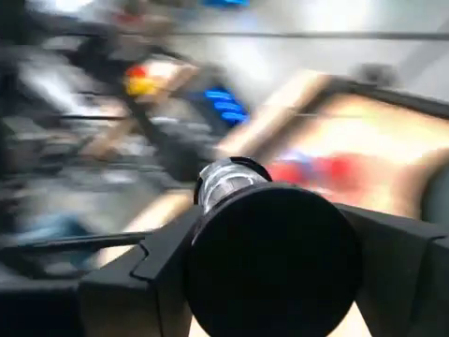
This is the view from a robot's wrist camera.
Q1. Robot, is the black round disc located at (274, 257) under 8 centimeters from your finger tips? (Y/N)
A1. Y

